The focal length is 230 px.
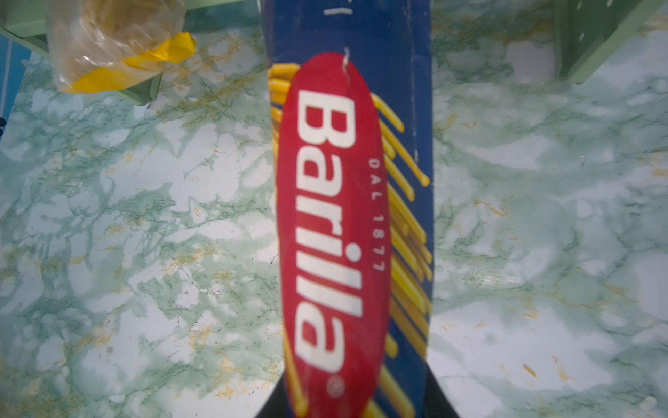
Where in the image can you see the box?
(354, 217)

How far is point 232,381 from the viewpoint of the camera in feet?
0.76

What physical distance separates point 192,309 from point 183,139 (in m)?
0.20

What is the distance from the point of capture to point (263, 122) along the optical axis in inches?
10.93

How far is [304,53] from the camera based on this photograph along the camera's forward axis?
0.06m

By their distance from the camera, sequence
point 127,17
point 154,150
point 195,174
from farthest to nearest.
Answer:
point 154,150, point 195,174, point 127,17

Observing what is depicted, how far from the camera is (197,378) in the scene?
0.24 meters

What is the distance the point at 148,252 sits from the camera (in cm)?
28.3

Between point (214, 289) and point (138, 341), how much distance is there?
111mm

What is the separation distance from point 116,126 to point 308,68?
1.421ft

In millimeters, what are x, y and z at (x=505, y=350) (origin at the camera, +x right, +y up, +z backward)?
(121, -110, -186)

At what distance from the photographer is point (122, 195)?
1.014 feet

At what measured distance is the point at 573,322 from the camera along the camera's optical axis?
0.18 m

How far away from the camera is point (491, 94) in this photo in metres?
0.22

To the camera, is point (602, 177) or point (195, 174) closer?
point (602, 177)

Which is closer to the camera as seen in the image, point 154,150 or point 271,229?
point 271,229

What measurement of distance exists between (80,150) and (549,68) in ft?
1.97

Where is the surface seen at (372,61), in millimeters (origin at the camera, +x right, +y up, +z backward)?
(5, 38, -67)
